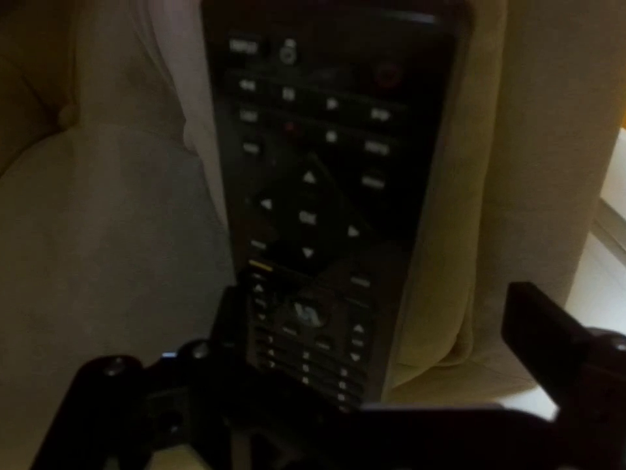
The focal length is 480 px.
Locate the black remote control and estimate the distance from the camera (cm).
(323,202), 12 centimeters
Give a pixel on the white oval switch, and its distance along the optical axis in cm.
I can't answer that: there isn't a white oval switch in the photo.
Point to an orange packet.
This image doesn't seem to have an orange packet in it.
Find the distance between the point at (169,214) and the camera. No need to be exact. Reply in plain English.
22 centimeters or so.
